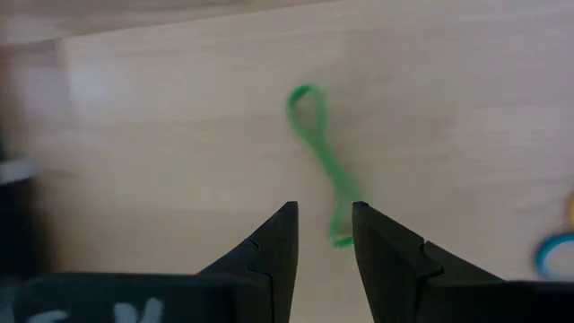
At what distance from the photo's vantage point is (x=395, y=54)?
12.0 centimetres

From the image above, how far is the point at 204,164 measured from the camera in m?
0.145

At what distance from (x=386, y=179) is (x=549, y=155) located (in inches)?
2.59

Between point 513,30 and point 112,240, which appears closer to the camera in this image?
point 513,30

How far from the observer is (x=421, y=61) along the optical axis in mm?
119

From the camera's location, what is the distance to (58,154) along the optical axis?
157 mm

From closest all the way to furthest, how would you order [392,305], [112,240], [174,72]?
[392,305]
[174,72]
[112,240]

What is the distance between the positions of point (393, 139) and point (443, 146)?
21 mm

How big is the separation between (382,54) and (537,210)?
9.5cm

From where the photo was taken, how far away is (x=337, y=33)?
0.400 ft

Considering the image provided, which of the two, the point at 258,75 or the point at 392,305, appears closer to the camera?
the point at 392,305

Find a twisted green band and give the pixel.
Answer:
(318, 157)

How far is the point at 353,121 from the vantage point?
12.9cm

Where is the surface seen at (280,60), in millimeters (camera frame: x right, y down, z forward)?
(-4, -46, 128)

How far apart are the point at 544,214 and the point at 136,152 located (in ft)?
0.633

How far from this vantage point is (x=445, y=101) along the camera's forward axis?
12.1 centimetres

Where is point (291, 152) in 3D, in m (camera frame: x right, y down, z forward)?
(0.001, -0.005, 0.136)

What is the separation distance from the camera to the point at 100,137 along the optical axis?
5.95 inches
